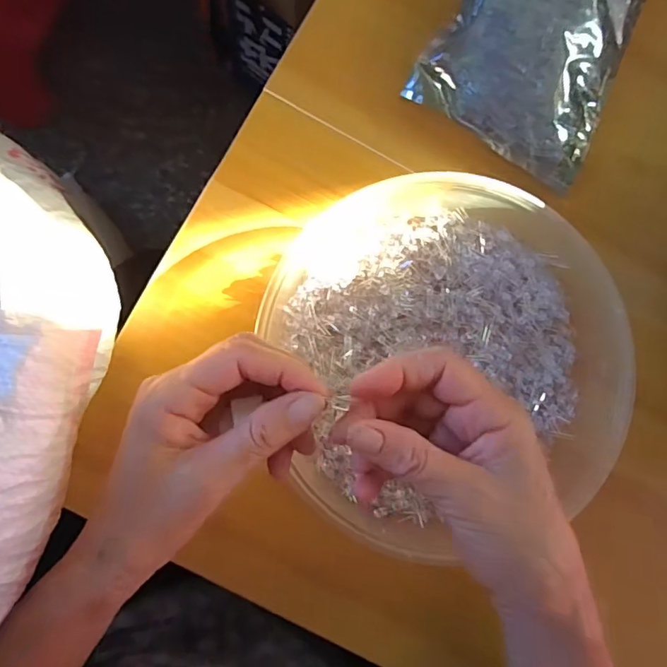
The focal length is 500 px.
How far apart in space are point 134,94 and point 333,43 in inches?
25.96

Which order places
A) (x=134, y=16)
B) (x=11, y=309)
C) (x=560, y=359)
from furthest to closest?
(x=134, y=16) > (x=560, y=359) > (x=11, y=309)

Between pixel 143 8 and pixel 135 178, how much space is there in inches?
10.66

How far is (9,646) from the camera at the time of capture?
0.233 metres

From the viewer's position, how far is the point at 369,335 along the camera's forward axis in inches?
12.97

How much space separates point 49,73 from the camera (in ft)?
2.438

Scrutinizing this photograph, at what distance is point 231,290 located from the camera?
0.333 meters

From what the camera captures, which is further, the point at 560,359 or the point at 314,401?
the point at 560,359

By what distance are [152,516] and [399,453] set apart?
10.8 centimetres

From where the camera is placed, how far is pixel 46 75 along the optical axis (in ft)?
2.432

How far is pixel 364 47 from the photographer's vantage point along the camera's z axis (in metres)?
0.346

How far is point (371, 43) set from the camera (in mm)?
347

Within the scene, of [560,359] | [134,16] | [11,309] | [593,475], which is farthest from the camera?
[134,16]

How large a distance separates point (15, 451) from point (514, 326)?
28.8 cm

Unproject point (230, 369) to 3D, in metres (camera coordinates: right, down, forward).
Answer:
(-0.046, 0.016, 0.226)

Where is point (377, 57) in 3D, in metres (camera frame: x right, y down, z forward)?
(0.030, -0.189, 0.346)

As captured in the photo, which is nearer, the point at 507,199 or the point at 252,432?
the point at 252,432

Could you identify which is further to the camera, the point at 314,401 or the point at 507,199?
the point at 507,199

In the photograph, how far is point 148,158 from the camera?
3.068 ft

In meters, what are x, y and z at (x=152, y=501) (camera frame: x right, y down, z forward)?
(-0.076, 0.071, 0.213)

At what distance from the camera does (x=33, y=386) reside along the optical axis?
0.203 m

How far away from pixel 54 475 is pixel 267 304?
0.451ft

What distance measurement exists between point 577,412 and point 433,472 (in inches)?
6.60
